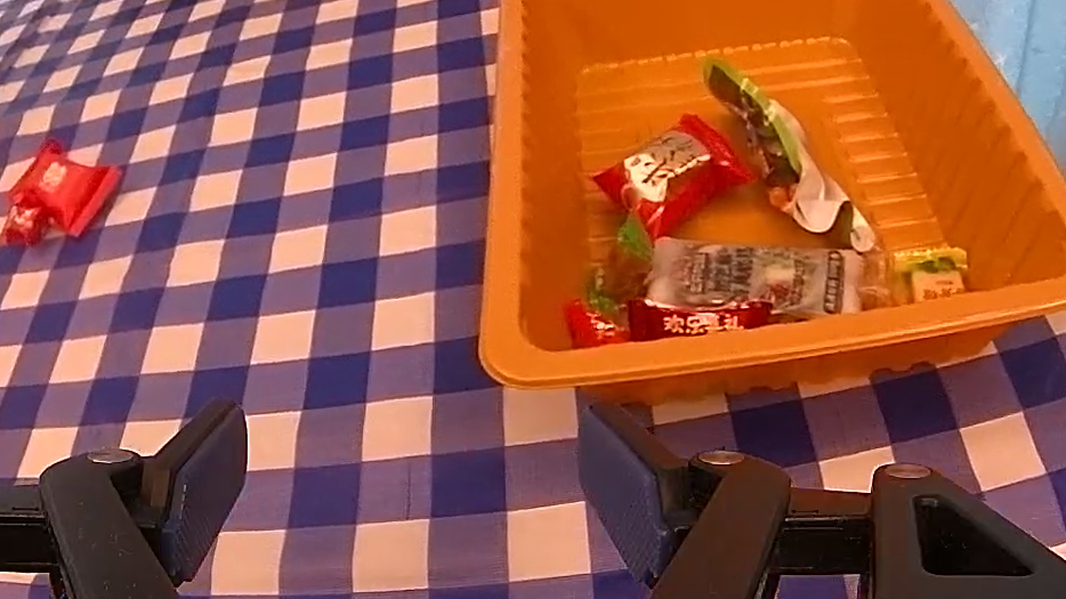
### To hide the part of the orange tray near (823, 8), which half of the photo should you cover, the right or left?
right

### Starting from the centre of the picture, which direction leads away from the orange tray near (823, 8), right or left?
left

